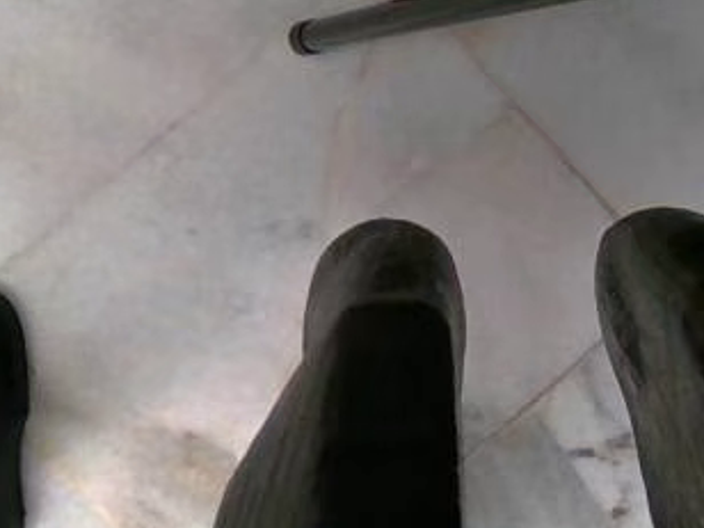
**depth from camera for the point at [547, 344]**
26 in

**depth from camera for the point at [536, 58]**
25 in

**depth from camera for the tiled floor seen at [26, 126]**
27 in

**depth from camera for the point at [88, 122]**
27 in

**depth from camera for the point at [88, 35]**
27 in

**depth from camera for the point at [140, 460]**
27 in

